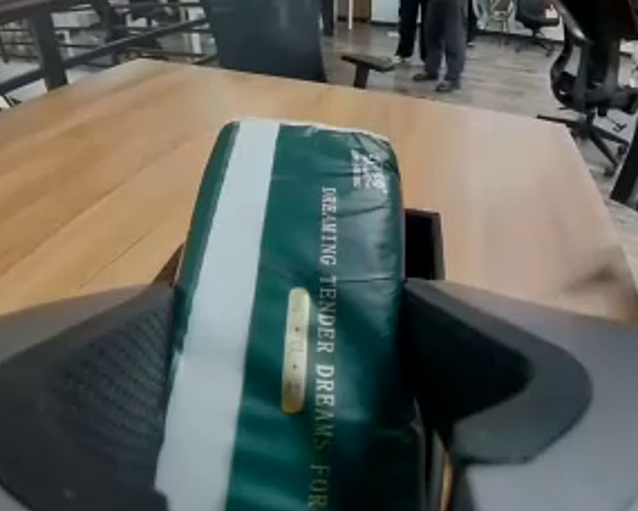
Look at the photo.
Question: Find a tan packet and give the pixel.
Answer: no tan packet in view

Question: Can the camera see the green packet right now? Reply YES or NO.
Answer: YES

